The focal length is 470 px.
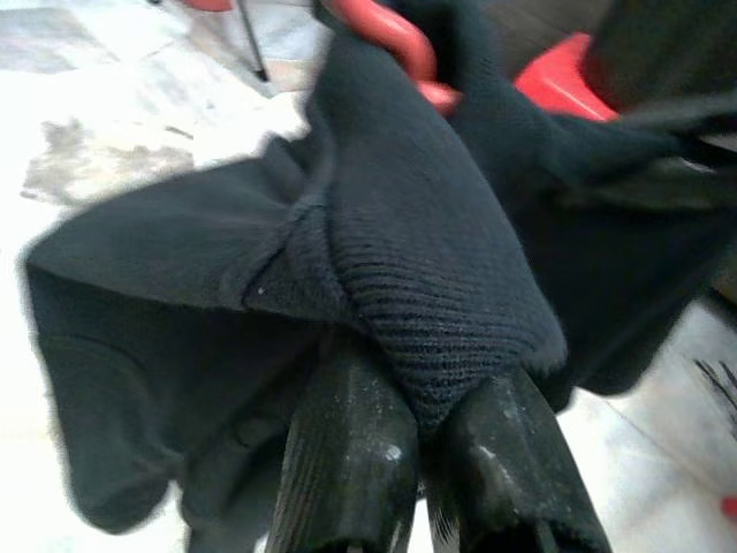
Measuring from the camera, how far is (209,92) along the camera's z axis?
42.68 inches

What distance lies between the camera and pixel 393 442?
5.5 cm

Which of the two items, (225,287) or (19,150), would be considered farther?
(19,150)

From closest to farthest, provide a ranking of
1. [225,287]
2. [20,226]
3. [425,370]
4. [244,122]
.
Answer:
[425,370] → [225,287] → [20,226] → [244,122]

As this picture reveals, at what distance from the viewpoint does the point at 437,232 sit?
0.070 m

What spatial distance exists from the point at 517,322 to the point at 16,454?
2.661 ft

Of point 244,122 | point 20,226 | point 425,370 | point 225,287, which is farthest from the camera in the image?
point 244,122

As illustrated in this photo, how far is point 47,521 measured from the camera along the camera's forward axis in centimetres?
61.8

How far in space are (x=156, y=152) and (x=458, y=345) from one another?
1042 millimetres

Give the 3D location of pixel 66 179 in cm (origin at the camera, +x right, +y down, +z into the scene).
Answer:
(-58.1, -18.6, 87.7)

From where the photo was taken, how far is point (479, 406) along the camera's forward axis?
5.9 centimetres

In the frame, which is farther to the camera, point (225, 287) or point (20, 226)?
point (20, 226)

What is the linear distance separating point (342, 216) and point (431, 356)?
0.026 m

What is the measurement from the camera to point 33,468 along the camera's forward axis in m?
0.642

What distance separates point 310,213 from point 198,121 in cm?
108.1

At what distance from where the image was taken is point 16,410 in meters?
0.669

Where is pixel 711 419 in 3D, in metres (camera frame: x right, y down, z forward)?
(0.778, 0.328, 1.067)

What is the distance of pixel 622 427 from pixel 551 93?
2.298 feet

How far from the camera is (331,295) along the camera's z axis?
0.211 ft

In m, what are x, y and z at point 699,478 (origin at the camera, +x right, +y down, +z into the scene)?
(0.683, 0.421, 0.971)

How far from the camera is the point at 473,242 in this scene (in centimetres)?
7.1
